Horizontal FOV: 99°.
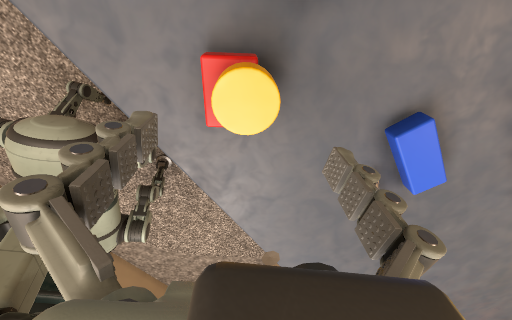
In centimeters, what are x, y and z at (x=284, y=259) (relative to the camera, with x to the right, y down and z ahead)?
(6.0, 20.8, 45.9)

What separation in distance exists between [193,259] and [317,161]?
1861 mm

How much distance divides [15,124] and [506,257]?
1.260m

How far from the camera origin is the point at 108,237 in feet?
2.667

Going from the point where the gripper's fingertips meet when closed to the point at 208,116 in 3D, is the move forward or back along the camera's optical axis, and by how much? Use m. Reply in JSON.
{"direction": "forward", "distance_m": 0.107}

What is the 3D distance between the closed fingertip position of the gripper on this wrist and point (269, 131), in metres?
0.158

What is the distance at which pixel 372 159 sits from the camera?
33.4 centimetres

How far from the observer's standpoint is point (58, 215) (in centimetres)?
6.4

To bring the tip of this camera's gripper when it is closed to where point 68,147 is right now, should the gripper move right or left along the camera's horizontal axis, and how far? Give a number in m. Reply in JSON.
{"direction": "left", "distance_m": 0.069}

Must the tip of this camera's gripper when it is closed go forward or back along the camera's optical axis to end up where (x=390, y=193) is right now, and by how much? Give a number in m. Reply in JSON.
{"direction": "back", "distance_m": 0.037}

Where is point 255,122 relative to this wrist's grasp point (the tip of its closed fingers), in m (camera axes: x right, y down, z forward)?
(0.005, -0.029, 0.081)

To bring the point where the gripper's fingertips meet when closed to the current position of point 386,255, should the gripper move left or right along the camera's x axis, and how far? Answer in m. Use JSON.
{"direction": "right", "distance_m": 0.065}

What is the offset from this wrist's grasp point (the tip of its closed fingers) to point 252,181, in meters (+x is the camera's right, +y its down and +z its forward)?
(0.000, 0.044, 0.198)

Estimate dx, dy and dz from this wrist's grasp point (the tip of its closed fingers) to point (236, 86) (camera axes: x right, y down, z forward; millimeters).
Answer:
(-13, -60, 61)

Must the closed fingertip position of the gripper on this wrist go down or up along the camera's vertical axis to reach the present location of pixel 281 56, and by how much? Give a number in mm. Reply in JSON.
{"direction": "up", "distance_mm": 109}

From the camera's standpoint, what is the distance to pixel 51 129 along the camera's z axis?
59.4 centimetres

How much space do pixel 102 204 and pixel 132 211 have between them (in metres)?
0.965

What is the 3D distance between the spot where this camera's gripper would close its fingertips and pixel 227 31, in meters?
0.158

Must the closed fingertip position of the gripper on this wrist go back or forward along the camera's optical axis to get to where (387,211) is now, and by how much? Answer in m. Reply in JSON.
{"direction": "back", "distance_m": 0.048}

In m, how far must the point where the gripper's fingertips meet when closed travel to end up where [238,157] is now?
0.175
